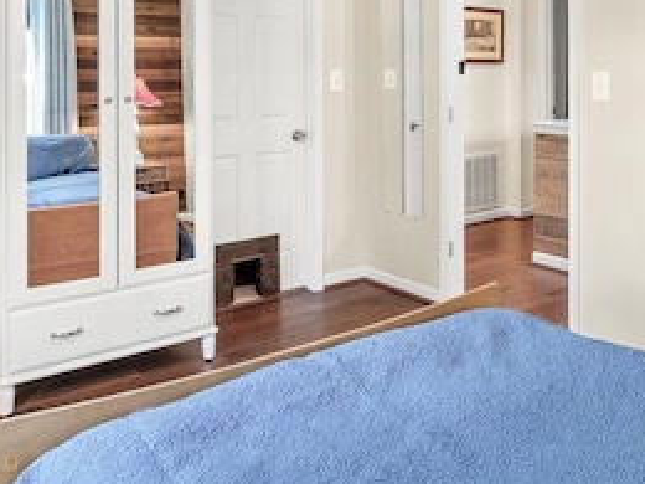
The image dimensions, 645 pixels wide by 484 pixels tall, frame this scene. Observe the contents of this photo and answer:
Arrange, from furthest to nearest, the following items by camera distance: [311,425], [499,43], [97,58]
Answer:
[499,43], [97,58], [311,425]

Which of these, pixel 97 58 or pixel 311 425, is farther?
pixel 97 58

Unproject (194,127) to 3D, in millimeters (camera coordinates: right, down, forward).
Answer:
(-556, -531, 3513)

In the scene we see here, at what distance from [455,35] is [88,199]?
203 cm

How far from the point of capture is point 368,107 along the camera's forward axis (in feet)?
15.2

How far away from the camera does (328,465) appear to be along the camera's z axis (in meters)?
1.32

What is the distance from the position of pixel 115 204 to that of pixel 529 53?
4169mm

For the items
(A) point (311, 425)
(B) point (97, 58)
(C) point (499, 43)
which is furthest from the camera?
(C) point (499, 43)

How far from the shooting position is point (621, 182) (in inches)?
120

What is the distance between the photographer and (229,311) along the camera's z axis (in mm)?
4329

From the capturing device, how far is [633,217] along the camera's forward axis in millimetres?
3031

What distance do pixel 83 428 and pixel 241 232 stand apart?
2852 mm

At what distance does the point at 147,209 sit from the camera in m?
3.42

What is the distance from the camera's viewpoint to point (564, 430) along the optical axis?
139 centimetres

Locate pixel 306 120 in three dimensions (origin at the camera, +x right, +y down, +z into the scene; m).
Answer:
(-0.08, -0.73, 4.46)

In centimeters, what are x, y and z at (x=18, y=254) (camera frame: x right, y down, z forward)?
(-114, 2, 317)

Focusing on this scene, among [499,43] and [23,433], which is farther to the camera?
[499,43]

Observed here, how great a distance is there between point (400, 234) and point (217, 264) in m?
1.06

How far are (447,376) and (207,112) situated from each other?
7.24ft

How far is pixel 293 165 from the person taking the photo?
451 centimetres

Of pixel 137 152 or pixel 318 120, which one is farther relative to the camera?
pixel 318 120

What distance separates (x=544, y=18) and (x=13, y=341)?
4700mm

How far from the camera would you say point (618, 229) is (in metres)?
3.10
